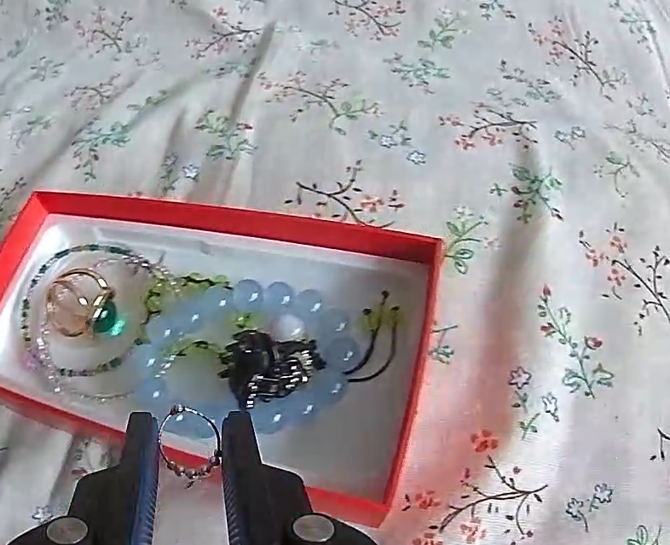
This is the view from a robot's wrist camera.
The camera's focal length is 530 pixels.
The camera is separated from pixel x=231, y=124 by 29.4 cm.
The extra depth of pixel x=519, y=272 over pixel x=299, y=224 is 4.7 cm.
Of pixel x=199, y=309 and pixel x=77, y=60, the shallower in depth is pixel x=199, y=309.
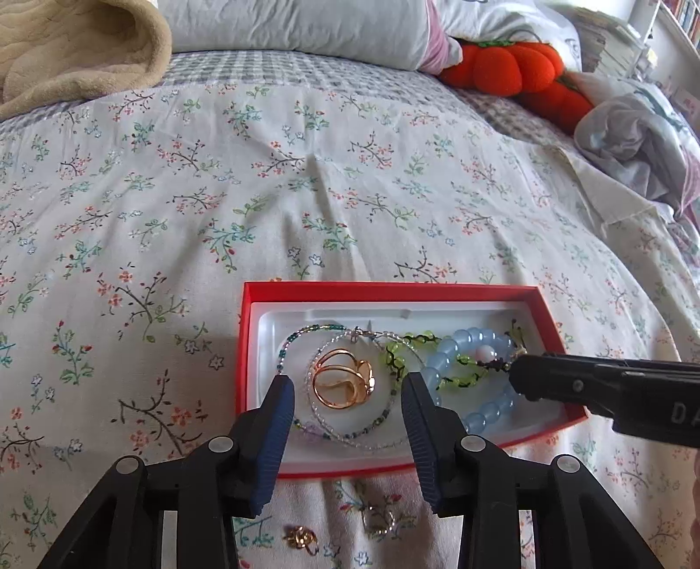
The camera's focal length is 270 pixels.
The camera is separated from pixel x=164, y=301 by 18.8 cm.
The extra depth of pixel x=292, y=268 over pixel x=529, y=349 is 5.4 cm.
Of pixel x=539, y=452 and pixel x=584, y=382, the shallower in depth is pixel x=584, y=382.
